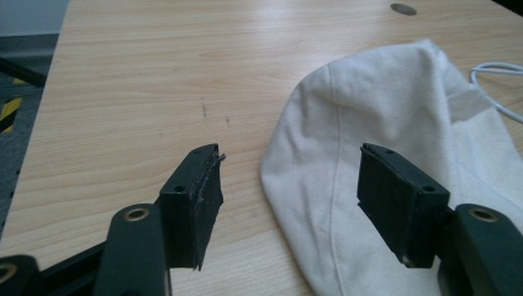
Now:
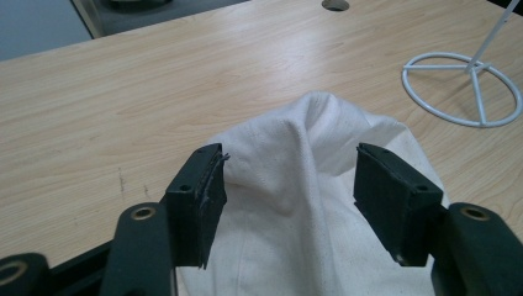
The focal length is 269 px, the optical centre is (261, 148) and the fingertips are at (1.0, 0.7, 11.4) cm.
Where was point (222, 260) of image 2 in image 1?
[313, 183]
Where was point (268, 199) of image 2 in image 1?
[375, 125]
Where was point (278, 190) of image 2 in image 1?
[390, 116]
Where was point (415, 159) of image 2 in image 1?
[497, 135]
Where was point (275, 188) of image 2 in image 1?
[388, 113]
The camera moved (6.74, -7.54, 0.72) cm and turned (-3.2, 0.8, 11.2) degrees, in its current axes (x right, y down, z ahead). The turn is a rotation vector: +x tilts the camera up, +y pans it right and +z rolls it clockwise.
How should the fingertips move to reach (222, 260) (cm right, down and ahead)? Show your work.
Same point in image 1: (313, 183)
Lens distortion: small
Corrected for the turn = (313, 183) rotated by (3.2, -0.8, -11.2) degrees = (313, 158)
Shift in y = 158 − 260 = -102 px
Pixels from centre = 158 − 148 = 10 px
Depth = (focal length × move down − pixels from centre × move ahead) ÷ shift = (269 × (-7.54) − 10 × 0.72) ÷ (-102) = (-2028.26 − 7.2) ÷ (-102) = -2035.46 ÷ (-102) = 20.0 cm
Right of the camera = (x − centre x) × depth ÷ focal length = (222 − 261) × 20.0 ÷ 269 = -2.9 cm
Down from the camera = (y − centre y) × depth ÷ focal length = (260 − 148) × 20.0 ÷ 269 = 8.3 cm
Offset = (right, down, depth) − fingertips = (-2.9, 8.3, 20.0) − (1.0, 0.7, 11.4) = (-3.9, 7.6, 8.6) cm
Between the fingers? no
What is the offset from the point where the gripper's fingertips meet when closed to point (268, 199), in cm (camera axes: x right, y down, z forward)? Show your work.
Same point in image 1: (375, 125)
Lens distortion: small
Corrected for the turn = (375, 125) rotated by (3.2, -0.8, -11.2) degrees = (363, 89)
Shift in y = 89 − 199 = -110 px
Pixels from centre = 89 − 148 = -59 px
Depth = (focal length × move down − pixels from centre × move ahead) ÷ shift = (269 × (-7.54) − (-59) × 0.72) ÷ (-110) = (-2028.26 − (-42.48)) ÷ (-110) = -1985.78 ÷ (-110) = 18.1 cm
Right of the camera = (x − centre x) × depth ÷ focal length = (268 − 261) × 18.1 ÷ 269 = 0.5 cm
Down from the camera = (y − centre y) × depth ÷ focal length = (199 − 148) × 18.1 ÷ 269 = 3.4 cm
Offset = (right, down, depth) − fingertips = (0.5, 3.4, 18.1) − (1.0, 0.7, 11.4) = (-0.5, 2.7, 6.7) cm
Between the fingers? no
